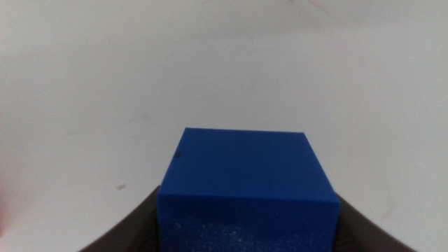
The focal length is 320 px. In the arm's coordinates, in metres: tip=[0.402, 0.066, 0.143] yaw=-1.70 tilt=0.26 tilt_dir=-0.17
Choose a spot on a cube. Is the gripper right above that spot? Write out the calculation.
Cube: pixel (246, 188)
Spot straight below the gripper: (238, 213)
Error right in the picture ~ 0.002 m
Error up in the picture ~ 0.015 m
Picture right, in the arm's axes = (cos(yaw), sin(yaw)) = (cos(-1.70), sin(-1.70)) = (-0.129, -0.992)
Picture up, in the arm's axes = (-sin(yaw), cos(yaw)) = (0.992, -0.129)
Move = error right * picture right + error up * picture up = 0.002 * (-0.129, -0.992) + 0.015 * (0.992, -0.129) = (0.015, -0.004) m
Target = tip + move = (0.402, 0.066) + (0.015, -0.004) = (0.417, 0.062) m
Distance to move = sqrt(0.015**2 + (-0.004)**2) = 0.016 m
Lined up (within 0.02 m)? 0.016 < 0.02, so yes
